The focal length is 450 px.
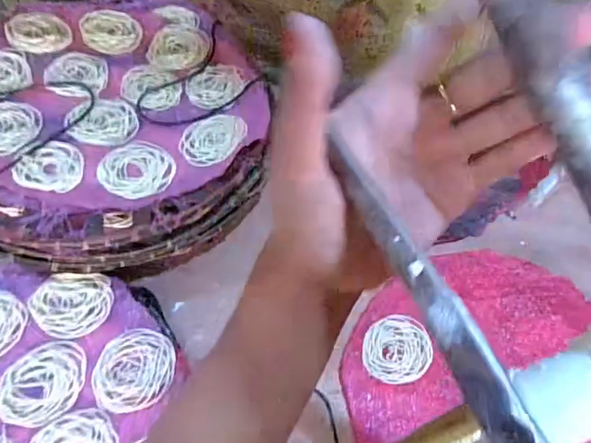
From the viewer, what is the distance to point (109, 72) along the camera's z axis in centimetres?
59.3

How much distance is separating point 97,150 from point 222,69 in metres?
0.190

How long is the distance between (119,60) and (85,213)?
236 mm

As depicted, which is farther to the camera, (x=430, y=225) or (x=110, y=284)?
(x=110, y=284)

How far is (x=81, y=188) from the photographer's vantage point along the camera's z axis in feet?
1.633

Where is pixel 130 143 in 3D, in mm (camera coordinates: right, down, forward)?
(-188, -91, 534)

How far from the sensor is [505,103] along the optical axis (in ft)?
0.614

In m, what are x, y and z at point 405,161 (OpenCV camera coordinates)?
(0.050, -0.027, 0.200)

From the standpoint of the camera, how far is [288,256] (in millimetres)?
200

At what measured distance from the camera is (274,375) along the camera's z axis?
23.9 centimetres

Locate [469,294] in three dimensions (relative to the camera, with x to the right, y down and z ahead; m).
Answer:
(0.215, 0.088, 0.547)

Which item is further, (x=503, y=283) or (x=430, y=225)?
(x=503, y=283)

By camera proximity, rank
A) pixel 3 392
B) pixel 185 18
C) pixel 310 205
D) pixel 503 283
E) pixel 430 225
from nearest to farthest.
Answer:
1. pixel 310 205
2. pixel 430 225
3. pixel 3 392
4. pixel 503 283
5. pixel 185 18

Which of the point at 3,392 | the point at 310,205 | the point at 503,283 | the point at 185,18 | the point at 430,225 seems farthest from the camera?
the point at 185,18

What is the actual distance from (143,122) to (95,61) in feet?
0.401

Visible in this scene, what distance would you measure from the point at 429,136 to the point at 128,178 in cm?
39.2

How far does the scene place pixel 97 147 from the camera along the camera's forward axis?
20.77 inches

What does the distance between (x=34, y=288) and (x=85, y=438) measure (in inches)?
6.98

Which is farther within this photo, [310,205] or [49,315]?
[49,315]

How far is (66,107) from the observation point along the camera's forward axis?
554mm

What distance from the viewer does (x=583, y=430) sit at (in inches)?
7.22

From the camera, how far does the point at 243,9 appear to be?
2.492ft

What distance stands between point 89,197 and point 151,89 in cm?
16.9
